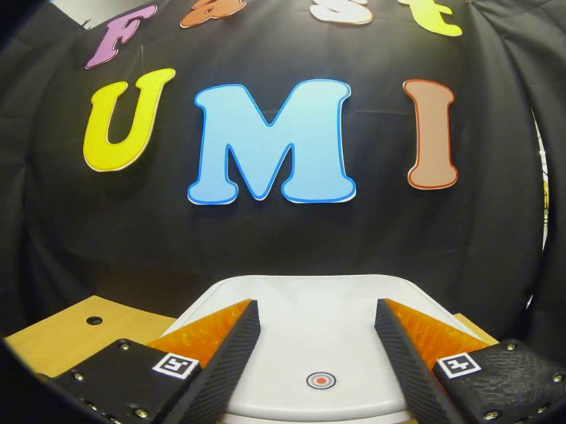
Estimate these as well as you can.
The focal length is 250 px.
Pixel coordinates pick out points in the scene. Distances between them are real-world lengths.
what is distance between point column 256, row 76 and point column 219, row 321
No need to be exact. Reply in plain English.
distance from point column 256, row 76 to point column 219, row 321 is roughly 55 cm
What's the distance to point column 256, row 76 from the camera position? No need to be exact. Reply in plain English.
Measured from the camera, point column 256, row 76 is 48 cm away.
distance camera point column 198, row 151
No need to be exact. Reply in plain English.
From the viewpoint of this photo, point column 198, row 151 is 50 cm away.
